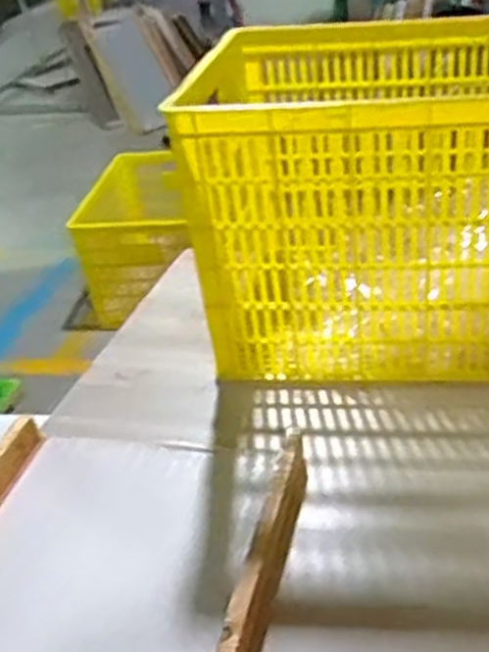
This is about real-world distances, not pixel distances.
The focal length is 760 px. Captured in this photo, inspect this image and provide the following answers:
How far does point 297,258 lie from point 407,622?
1.527ft

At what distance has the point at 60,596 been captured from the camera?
81.4cm

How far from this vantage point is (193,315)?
123.1 centimetres

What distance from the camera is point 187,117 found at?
90.2 cm

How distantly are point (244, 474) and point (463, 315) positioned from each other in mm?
358

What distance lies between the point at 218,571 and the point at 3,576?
236 millimetres

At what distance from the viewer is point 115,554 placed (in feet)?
2.801

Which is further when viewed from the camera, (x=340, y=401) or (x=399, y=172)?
(x=340, y=401)

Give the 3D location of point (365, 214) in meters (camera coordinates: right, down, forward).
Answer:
(0.146, -0.132, 0.926)

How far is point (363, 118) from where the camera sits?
2.798 feet

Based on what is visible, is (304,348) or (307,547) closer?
(307,547)

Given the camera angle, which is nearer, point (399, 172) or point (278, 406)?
point (399, 172)

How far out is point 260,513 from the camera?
2.883 feet

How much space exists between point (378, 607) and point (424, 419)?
0.301m

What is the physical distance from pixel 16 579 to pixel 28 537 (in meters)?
0.055

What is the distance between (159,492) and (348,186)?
16.97 inches

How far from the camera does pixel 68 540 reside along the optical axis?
2.878 feet

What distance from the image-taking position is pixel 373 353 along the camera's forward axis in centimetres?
105.3

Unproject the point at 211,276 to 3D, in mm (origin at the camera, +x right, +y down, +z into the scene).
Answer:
(-41, -62, 1027)

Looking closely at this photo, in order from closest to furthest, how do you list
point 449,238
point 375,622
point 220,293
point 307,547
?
1. point 375,622
2. point 307,547
3. point 449,238
4. point 220,293

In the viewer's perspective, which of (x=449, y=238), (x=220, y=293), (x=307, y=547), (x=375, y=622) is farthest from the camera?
(x=220, y=293)

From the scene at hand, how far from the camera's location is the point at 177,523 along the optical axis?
35.02 inches

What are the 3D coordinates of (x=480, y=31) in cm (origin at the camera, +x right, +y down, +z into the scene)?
(35.3, -43.4, 116.2)
